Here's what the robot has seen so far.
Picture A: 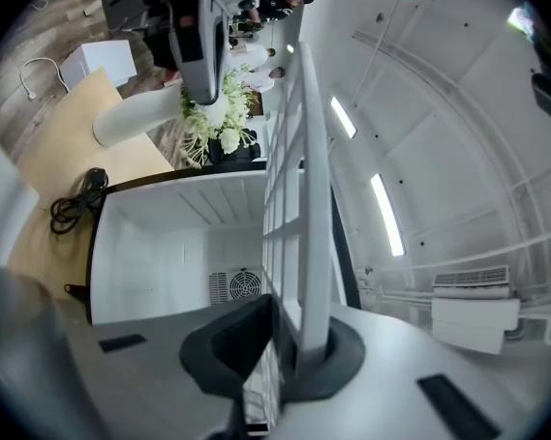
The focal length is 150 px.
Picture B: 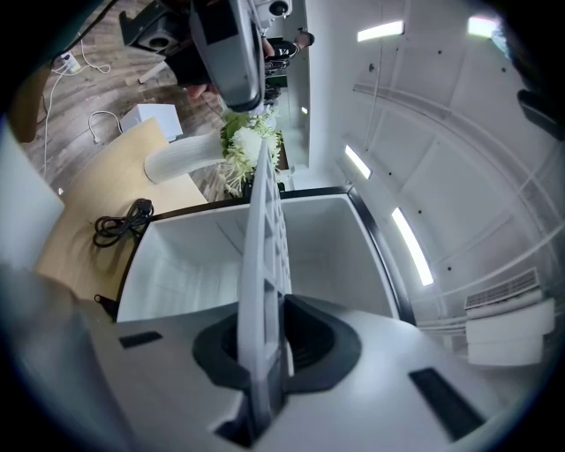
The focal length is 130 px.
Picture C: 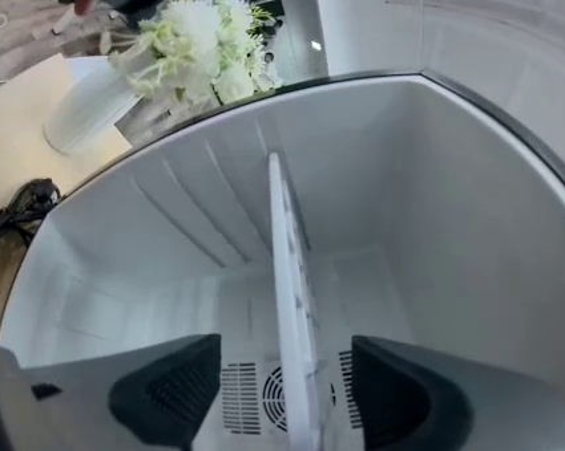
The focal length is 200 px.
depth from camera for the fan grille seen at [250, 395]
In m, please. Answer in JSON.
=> {"value_m": 0.19}
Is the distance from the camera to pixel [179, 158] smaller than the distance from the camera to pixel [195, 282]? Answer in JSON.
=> {"value": true}
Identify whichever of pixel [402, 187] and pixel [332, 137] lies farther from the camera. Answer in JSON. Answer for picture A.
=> {"value": "pixel [332, 137]"}
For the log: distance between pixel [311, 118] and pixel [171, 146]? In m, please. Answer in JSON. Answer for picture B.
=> {"value_m": 4.28}
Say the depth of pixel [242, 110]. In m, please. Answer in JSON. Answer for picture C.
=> {"value_m": 0.13}
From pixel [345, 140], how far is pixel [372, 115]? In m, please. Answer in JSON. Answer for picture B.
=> {"value_m": 1.27}
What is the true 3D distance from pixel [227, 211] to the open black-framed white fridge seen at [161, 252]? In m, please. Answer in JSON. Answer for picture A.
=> {"value_m": 0.24}
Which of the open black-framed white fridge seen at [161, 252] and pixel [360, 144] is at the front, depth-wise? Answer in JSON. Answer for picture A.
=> {"value": "open black-framed white fridge seen at [161, 252]"}
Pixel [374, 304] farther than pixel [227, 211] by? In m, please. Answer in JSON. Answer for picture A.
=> {"value_m": 1.98}
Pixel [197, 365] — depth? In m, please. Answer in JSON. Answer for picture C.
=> {"value_m": 0.06}
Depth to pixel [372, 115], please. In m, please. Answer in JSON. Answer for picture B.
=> {"value_m": 2.21}
